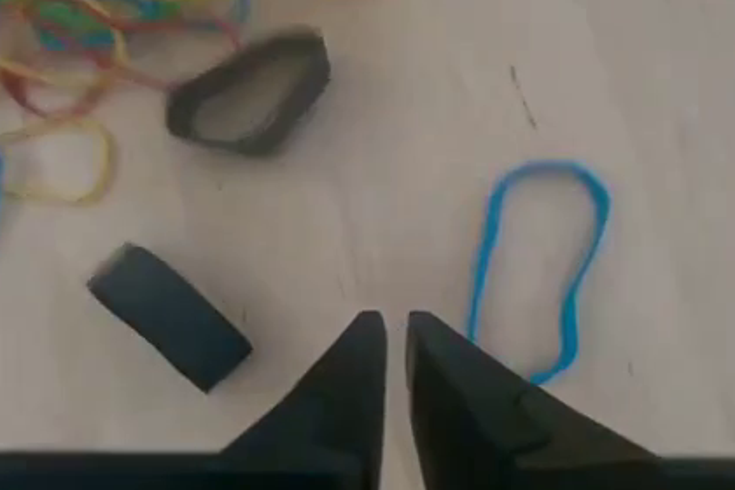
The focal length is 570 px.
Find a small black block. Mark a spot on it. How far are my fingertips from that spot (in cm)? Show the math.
Where the fingertips would meet: pixel (388, 348), depth ~ 10.9 cm
Small black block: pixel (142, 289), depth ~ 16.9 cm
Forward = object depth - fingertip depth = 16.9 - 10.9 = 6.0 cm
Right of the fingertips ~ -6.7 cm
Down from the fingertips ~ -0.7 cm
Distance = sqrt(forward**2 + right**2 + down**2) = sqrt(6.0**2 + (-6.7)**2 + (-0.7)**2) = 9.0 cm
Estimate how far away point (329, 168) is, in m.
0.185
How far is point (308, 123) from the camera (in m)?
0.187
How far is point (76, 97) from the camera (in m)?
0.198
